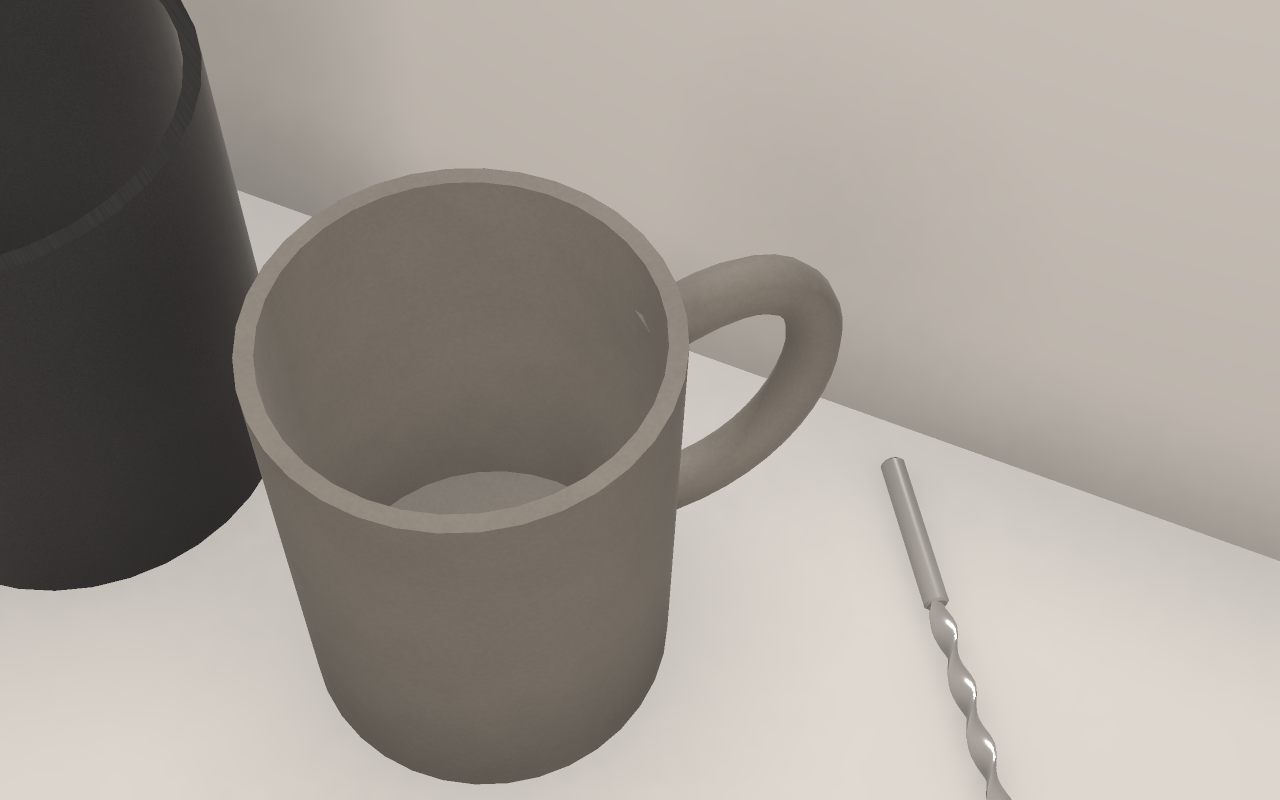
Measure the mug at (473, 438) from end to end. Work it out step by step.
Real size ≈ 8.0 cm
Edges: (243, 304), (672, 554)
Apparent size = sqrt((672 - 243)^2 + (554 - 304)^2) = 497 px
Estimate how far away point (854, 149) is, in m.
0.293
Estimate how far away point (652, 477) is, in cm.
24.7
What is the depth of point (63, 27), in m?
0.309
